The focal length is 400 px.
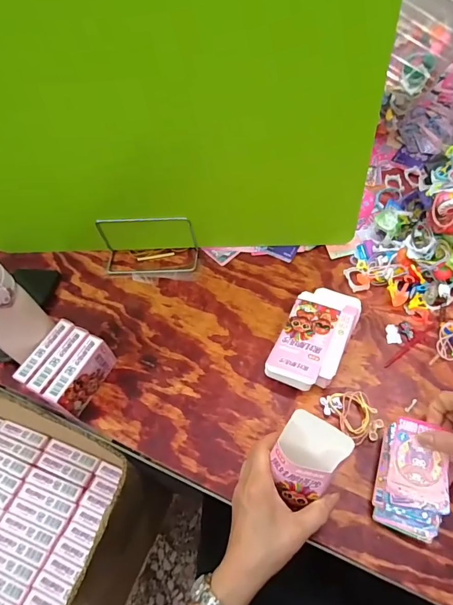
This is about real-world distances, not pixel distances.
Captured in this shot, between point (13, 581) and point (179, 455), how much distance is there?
0.291 m

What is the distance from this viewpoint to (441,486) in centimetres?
41.6

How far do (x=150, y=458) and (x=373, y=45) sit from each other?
1.795 feet

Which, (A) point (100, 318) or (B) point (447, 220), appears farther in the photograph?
(A) point (100, 318)

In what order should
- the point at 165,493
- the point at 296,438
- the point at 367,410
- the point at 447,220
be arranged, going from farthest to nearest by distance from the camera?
the point at 165,493
the point at 447,220
the point at 367,410
the point at 296,438

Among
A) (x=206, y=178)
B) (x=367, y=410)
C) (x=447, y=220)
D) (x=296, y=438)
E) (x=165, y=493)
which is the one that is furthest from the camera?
(x=206, y=178)

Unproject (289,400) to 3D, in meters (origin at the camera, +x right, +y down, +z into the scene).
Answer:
(0.083, 0.128, 0.515)

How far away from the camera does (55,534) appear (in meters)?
0.575

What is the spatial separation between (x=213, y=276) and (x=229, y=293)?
45 millimetres

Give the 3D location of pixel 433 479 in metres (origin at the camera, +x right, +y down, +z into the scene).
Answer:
(0.230, 0.197, 0.421)

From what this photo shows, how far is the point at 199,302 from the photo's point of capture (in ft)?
2.037

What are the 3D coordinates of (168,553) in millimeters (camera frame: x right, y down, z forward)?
(-138, 610, 978)

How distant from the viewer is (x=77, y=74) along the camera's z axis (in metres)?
0.627

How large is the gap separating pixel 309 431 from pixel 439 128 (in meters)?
0.724

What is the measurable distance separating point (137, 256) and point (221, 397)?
11.60 inches

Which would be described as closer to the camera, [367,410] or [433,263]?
[367,410]

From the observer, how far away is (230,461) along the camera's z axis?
481 millimetres

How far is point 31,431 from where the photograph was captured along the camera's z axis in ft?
2.188

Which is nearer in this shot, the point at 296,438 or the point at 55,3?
the point at 296,438

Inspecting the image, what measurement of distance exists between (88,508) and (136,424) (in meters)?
0.174

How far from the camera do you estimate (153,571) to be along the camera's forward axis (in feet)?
3.147

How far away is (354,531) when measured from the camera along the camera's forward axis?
42.5 centimetres

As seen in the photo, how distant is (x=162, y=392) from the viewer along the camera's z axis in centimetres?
54.6
